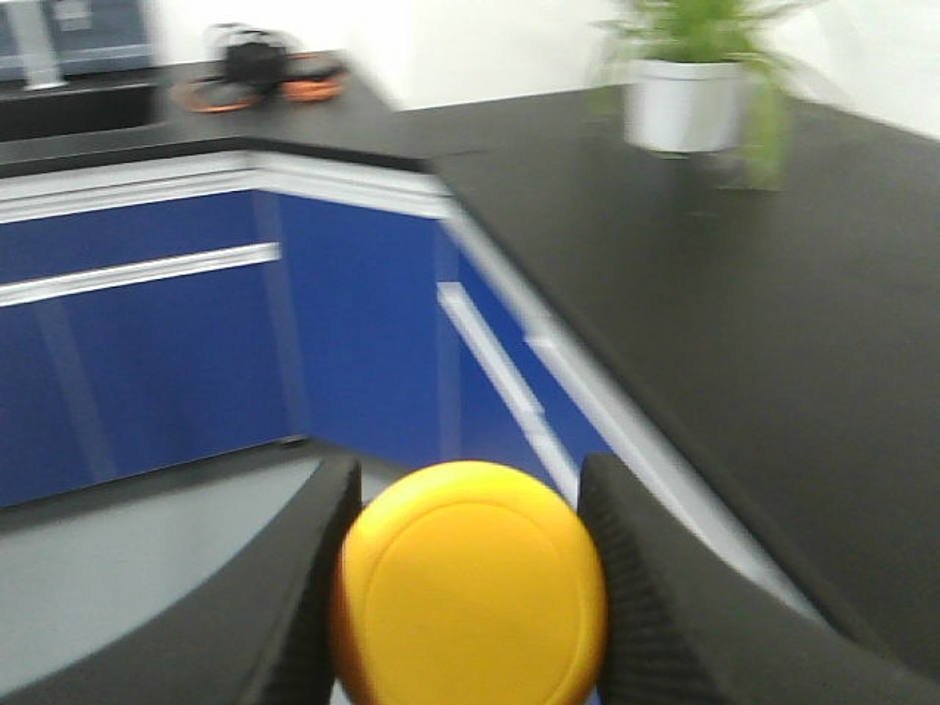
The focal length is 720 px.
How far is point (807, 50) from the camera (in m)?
1.345
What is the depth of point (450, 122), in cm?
134.7
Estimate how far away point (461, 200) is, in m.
1.021
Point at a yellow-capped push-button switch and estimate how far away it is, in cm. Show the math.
Pixel: (467, 591)
Edges: (335, 583), (602, 583)
Span in pixels = 602 - 335 = 267 px
Real span ~ 3.4 cm
Distance = focal length * real span / span in pixels = 720 * 3.4 / 267 = 9.2 cm
